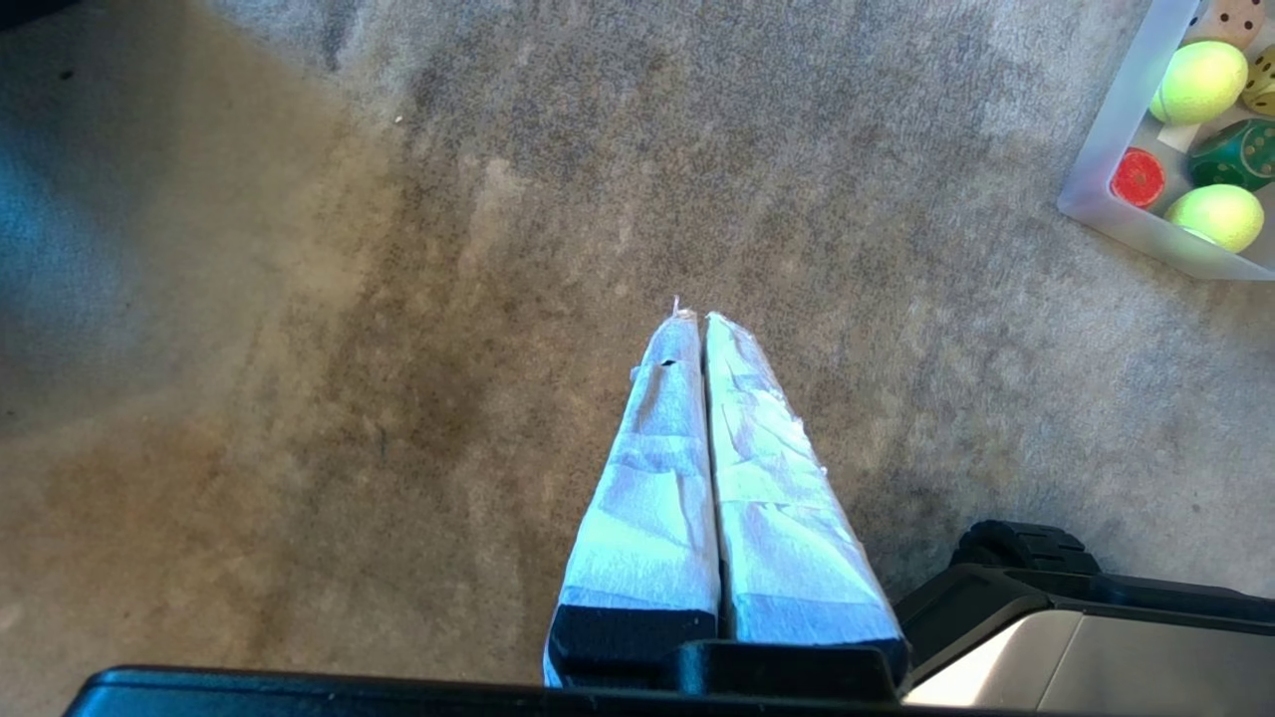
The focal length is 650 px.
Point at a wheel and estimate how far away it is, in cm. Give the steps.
Location: (1002, 544)
Edges: (960, 541), (1085, 551)
Span in pixels = √((1085 − 960)² + (551 − 541)²) = 125 px
True span ≈ 10.0 cm
Depth = focal length × true span ÷ span in pixels = 650 × 10.0 ÷ 125 = 52.0 cm
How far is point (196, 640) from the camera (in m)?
0.575
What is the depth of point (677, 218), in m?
0.572
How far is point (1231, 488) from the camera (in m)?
0.593
